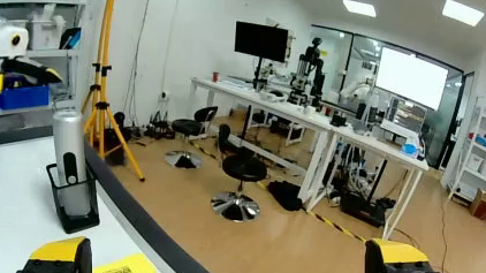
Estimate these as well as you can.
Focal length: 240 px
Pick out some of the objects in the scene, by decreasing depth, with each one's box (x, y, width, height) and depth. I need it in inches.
- black monitor: [235, 22, 53, 40]; 92.4 in
- black stool: [165, 106, 53, 62]; 91.2 in
- black stool: [211, 124, 56, 98]; 68.7 in
- white projection screen: [375, 47, 73, 62]; 56.8 in
- white storage bin: [30, 21, 33, 30]; 52.6 in
- black wire mesh holder: [46, 164, 54, 70]; 13.2 in

